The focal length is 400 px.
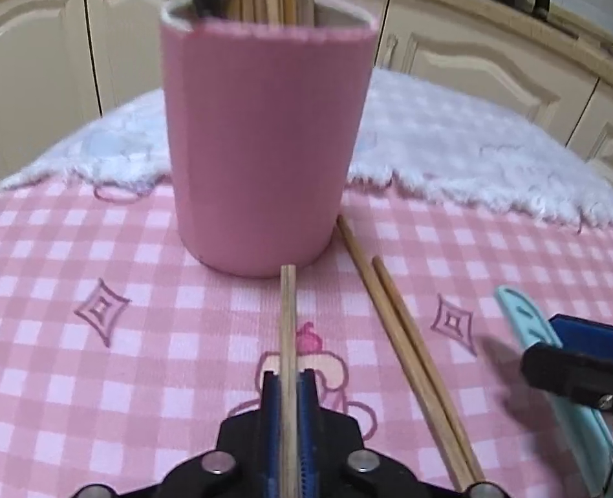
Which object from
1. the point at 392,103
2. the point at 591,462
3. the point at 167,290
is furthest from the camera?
the point at 392,103

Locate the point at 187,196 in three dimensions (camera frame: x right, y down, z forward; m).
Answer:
(-0.048, -0.021, 0.155)

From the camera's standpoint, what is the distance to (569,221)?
247 millimetres

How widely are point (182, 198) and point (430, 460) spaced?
14.4 cm

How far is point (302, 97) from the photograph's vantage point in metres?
0.118

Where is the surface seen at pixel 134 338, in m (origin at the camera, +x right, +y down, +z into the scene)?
(-0.069, 0.035, 0.147)

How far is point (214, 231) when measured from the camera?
16.0 cm

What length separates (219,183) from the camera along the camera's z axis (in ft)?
0.464

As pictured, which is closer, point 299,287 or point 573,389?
point 573,389

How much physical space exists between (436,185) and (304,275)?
113 mm

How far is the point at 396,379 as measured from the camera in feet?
0.498

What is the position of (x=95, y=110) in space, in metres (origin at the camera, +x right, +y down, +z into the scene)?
(-0.647, -0.445, 1.066)

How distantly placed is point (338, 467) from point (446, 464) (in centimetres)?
7.5

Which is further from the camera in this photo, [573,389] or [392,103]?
[392,103]

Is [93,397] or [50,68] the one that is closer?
[93,397]

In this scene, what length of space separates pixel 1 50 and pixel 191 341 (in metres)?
0.989

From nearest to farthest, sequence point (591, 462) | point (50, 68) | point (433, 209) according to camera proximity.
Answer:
point (591, 462) → point (433, 209) → point (50, 68)

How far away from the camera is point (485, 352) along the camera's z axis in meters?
0.166

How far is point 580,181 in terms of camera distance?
0.293m

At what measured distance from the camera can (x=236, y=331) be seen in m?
0.157

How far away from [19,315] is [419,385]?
17.6 cm

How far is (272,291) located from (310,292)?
0.017 metres

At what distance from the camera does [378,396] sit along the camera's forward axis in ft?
0.479
